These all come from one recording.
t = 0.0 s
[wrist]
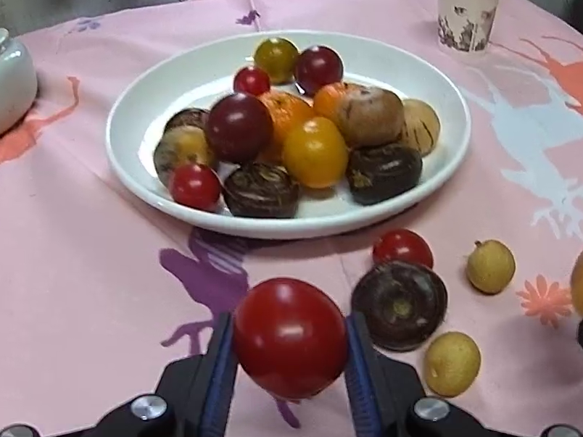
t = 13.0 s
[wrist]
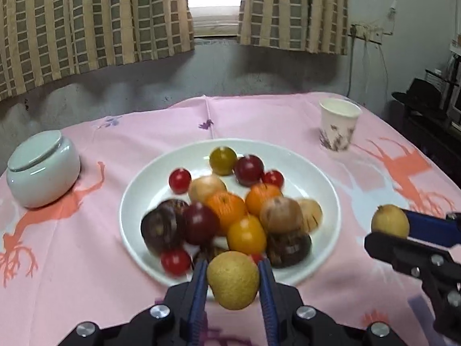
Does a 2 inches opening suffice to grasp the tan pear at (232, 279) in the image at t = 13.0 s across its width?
Yes.
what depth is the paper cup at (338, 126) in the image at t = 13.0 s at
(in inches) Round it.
Maybe 14 inches.
